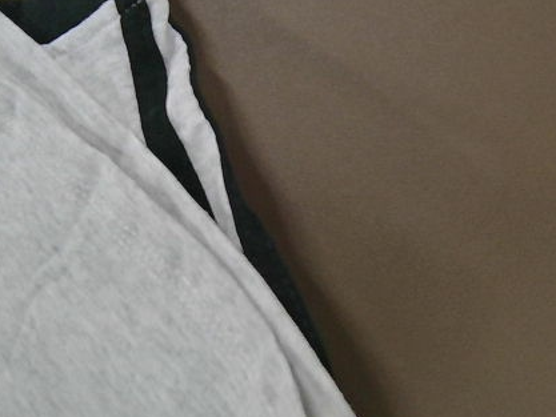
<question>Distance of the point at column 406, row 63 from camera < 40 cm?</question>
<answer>Yep.</answer>
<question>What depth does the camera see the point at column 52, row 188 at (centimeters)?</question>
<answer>It's roughly 20.8 cm from the lens.</answer>
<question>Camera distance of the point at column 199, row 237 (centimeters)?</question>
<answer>The depth is 19.8 cm.</answer>
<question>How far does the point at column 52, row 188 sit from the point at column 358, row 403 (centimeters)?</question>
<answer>They're about 12.3 cm apart.</answer>
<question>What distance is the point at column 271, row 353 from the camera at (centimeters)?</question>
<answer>That's 18.4 cm.</answer>
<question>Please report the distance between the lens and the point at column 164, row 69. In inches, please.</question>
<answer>Depth: 8.0 in.</answer>
